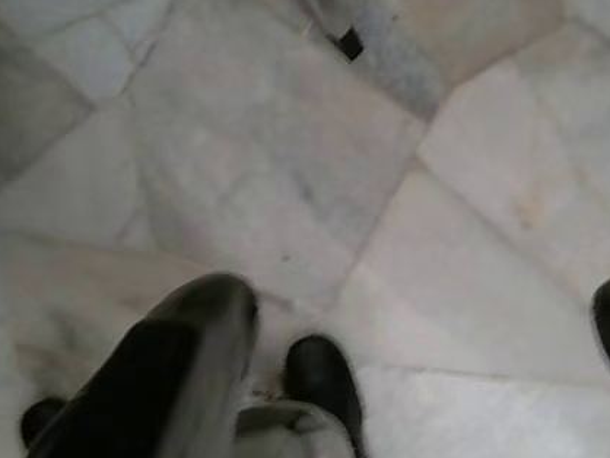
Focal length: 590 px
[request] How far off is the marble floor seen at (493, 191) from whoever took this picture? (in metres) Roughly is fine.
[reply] 0.63
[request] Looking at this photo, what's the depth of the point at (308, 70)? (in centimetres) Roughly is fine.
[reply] 65
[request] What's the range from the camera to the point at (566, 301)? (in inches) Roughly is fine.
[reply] 24
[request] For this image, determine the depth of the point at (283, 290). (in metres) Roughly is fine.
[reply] 0.64
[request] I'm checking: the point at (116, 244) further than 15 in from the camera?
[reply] Yes
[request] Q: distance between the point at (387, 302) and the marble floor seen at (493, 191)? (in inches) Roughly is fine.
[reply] 7
